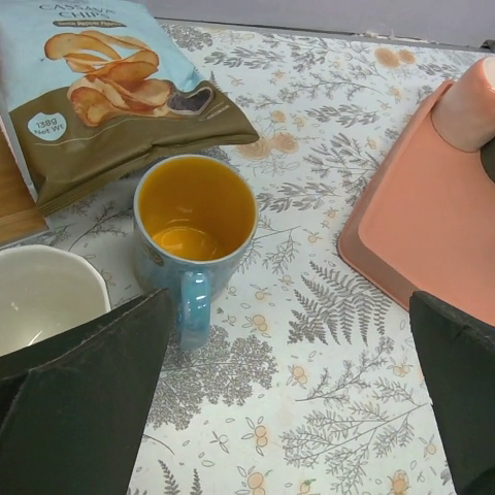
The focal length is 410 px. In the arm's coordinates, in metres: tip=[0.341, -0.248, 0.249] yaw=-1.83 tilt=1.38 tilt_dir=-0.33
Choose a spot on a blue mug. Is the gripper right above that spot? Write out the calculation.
Blue mug: pixel (194, 222)
Spot straight below the gripper: (196, 390)
Offset right in the image ~ -0.023 m
Offset up in the image ~ 0.139 m
Image right, in the arm's axes = (cos(yaw), sin(yaw)) = (cos(-1.83), sin(-1.83)) = (-0.256, -0.967)
Image up, in the arm's axes = (-sin(yaw), cos(yaw)) = (0.967, -0.256)
Move = offset right * image right + offset up * image up = -0.023 * (-0.256, -0.967) + 0.139 * (0.967, -0.256) = (0.140, -0.013) m
New position = tip + move = (0.341, -0.248) + (0.140, -0.013) = (0.481, -0.261) m
Distance to move = sqrt(0.140**2 + (-0.013)**2) = 0.141 m
Lined up (within 0.02 m)? 0.141 >= 0.02, so no
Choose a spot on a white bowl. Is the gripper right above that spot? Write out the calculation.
White bowl: pixel (29, 299)
Spot straight below the gripper: (196, 390)
Offset right in the image ~ -0.117 m
Offset up in the image ~ 0.032 m
Image right, in the arm's axes = (cos(yaw), sin(yaw)) = (cos(-1.83), sin(-1.83)) = (-0.256, -0.967)
Image up, in the arm's axes = (-sin(yaw), cos(yaw)) = (0.967, -0.256)
Move = offset right * image right + offset up * image up = -0.117 * (-0.256, -0.967) + 0.032 * (0.967, -0.256) = (0.061, 0.105) m
New position = tip + move = (0.341, -0.248) + (0.061, 0.105) = (0.402, -0.143) m
Distance to move = sqrt(0.061**2 + 0.105**2) = 0.121 m
Lined up (within 0.02 m)? 0.121 >= 0.02, so no
